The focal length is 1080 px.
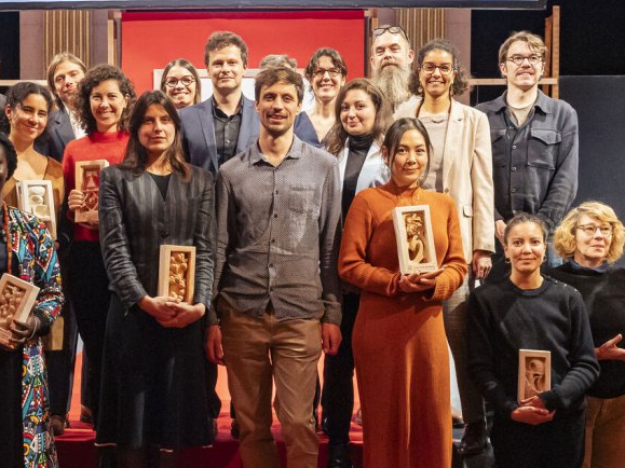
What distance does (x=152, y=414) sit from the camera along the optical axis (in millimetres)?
3664

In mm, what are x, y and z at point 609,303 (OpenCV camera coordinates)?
(1097, 261, 4117)

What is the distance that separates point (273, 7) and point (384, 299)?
166 centimetres

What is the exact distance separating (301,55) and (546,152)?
3801 mm

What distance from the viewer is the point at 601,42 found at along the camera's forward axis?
1253 cm

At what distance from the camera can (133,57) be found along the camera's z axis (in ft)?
26.2

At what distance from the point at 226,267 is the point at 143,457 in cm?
73

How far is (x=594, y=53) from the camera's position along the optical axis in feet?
41.1

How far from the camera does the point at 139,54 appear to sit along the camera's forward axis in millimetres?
8013

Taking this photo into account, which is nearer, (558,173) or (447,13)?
(558,173)

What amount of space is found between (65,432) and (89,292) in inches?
32.7

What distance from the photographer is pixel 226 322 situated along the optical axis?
12.4ft

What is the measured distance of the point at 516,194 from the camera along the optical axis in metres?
4.55

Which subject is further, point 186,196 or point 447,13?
point 447,13

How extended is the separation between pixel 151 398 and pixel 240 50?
1.42 metres

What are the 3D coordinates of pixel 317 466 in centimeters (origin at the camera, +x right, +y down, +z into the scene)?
(2, 88, 407)

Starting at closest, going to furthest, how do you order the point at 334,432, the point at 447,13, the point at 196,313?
the point at 196,313 → the point at 334,432 → the point at 447,13

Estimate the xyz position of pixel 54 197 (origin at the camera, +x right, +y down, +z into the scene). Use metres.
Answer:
(-0.98, -0.14, 4.04)

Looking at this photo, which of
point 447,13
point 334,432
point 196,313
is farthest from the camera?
point 447,13

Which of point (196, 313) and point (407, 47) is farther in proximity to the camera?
point (407, 47)

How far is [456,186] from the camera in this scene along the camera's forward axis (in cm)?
416

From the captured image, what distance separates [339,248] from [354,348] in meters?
0.37

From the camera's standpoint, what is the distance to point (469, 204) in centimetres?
420
